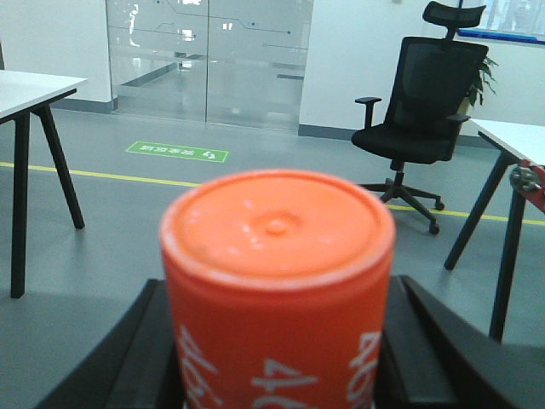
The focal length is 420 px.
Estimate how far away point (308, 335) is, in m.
0.07
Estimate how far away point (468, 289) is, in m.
1.93
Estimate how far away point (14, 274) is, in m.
1.57
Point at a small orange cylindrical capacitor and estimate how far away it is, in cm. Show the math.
Position in the image: (277, 247)
Endpoints: (167, 289), (387, 289)
Size in pixels = 387 - 167 = 220 px
Physical size ≈ 4.1 cm
Distance = focal length · physical size / size in pixels = 420 · 4.1 / 220 = 7.8 cm
